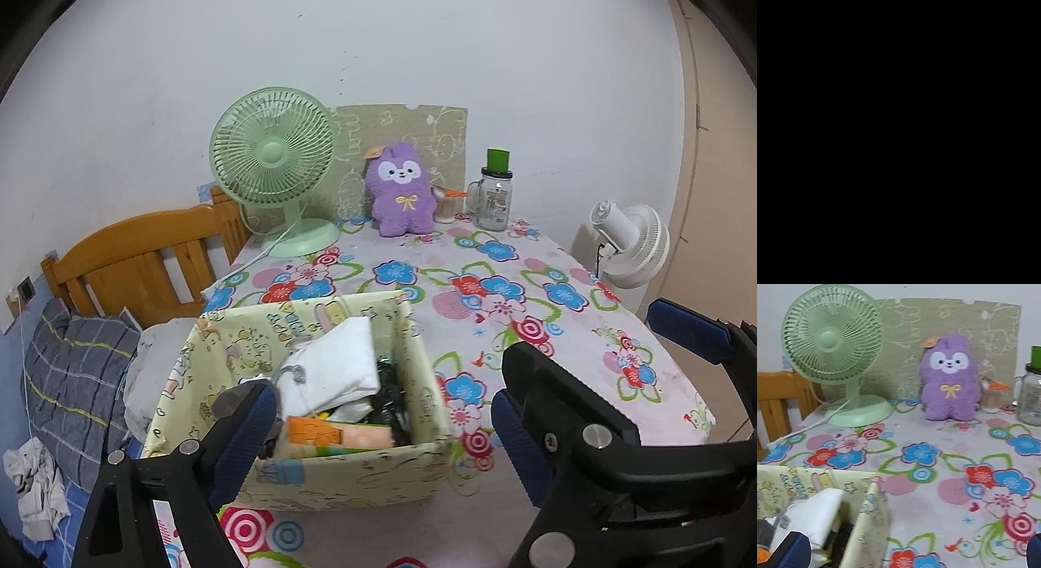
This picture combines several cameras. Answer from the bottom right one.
### Which lies at a shorter distance from the camera: the green desk fan at column 838, row 345 or the flowered tablecloth at column 1006, row 509? Reply in plain English.
The flowered tablecloth is in front.

### Estimate depth: the white folded cloth at column 816, row 514. Reply in plain English.
Depth: 23.4 cm.

### Can I get the width of the purple plush toy at column 950, row 379? Reply in plain English.
Somewhere near 13.9 cm.

### How much distance separates the camera from the purple plush toy at column 950, row 379? Reply in plain English.
Maybe 58.2 cm.

### I'm wondering how far the purple plush toy at column 950, row 379 is from the green desk fan at column 838, row 345. Reply in plain English.
26.0 cm

